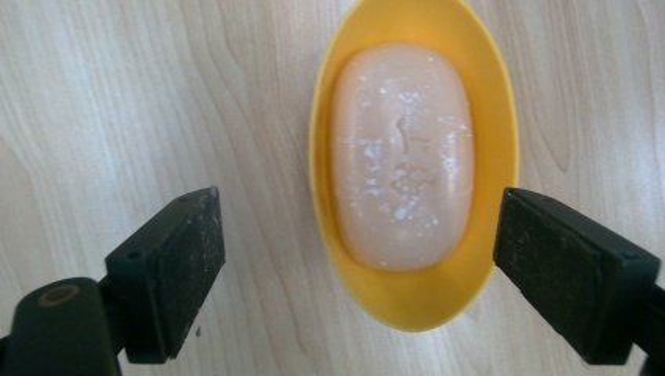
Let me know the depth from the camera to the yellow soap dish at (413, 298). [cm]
About 13.5 cm from the camera.
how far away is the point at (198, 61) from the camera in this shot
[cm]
Somewhere near 17.5 cm.
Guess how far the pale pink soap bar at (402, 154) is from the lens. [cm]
Approximately 12.7 cm.
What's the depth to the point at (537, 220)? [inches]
Roughly 3.1 in.
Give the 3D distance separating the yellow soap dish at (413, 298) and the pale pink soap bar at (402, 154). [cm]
Estimated: 5.7 cm.
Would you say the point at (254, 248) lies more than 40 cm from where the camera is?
No
